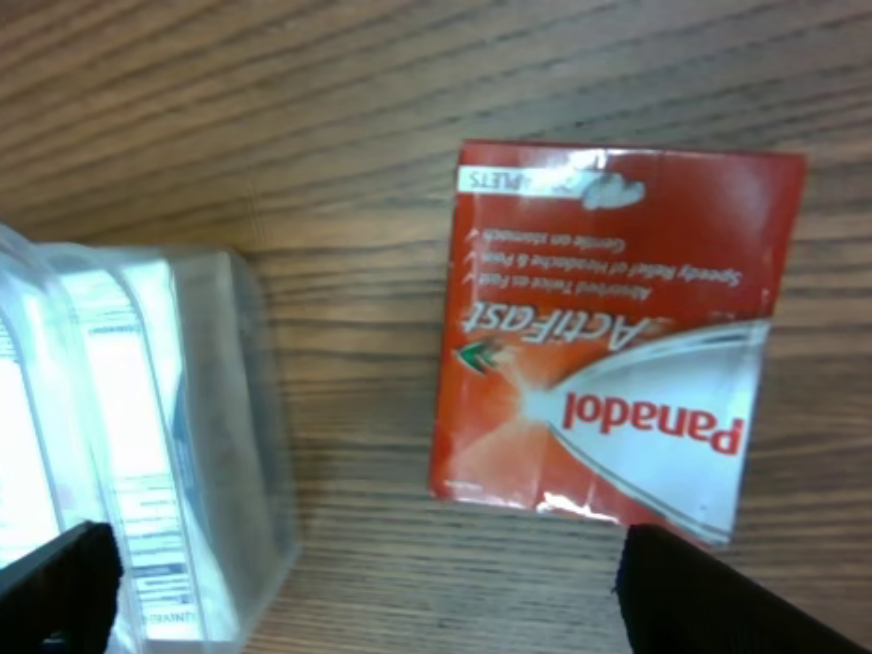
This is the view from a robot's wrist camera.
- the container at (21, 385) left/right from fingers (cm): 8.8 left
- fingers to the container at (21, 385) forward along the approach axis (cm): 6.5
